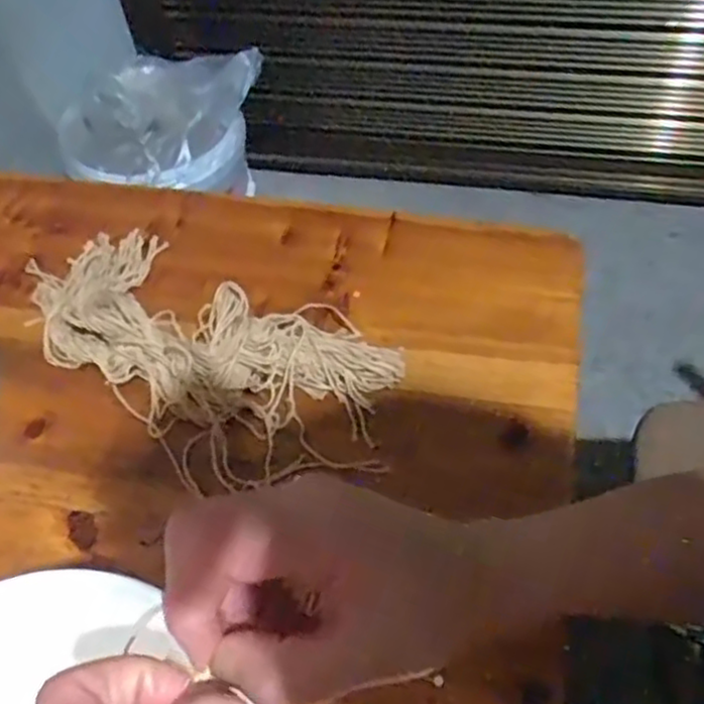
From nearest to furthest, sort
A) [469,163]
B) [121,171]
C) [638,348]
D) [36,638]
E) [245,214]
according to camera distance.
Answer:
[36,638] < [245,214] < [121,171] < [638,348] < [469,163]

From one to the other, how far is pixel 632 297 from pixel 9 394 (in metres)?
1.15

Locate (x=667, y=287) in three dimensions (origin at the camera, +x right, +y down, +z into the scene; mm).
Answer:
(601, -122, 1356)

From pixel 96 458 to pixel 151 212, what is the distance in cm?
22.2

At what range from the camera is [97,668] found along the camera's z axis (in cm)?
21.0

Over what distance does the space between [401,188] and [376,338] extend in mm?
1239

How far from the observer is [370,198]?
5.547 feet

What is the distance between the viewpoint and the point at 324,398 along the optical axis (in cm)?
46.1

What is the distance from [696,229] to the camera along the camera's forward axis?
1.43 metres

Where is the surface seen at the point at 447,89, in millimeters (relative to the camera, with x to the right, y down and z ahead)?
(181, -499, 1352)

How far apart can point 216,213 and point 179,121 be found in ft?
2.41

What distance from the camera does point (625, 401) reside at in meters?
1.25

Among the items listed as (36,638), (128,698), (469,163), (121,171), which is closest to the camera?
(128,698)

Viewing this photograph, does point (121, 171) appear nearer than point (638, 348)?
Yes

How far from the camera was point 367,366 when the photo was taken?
1.516 ft

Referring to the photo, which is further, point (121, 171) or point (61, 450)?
point (121, 171)

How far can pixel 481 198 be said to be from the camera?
1.65 meters

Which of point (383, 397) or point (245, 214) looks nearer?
point (383, 397)

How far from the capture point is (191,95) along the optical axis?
4.005 ft

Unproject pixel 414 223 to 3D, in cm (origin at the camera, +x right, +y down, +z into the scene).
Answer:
(4.7, -9.8, 54.2)

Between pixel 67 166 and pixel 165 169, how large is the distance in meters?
0.19

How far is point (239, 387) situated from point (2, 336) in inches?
7.89

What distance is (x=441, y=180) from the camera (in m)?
1.61
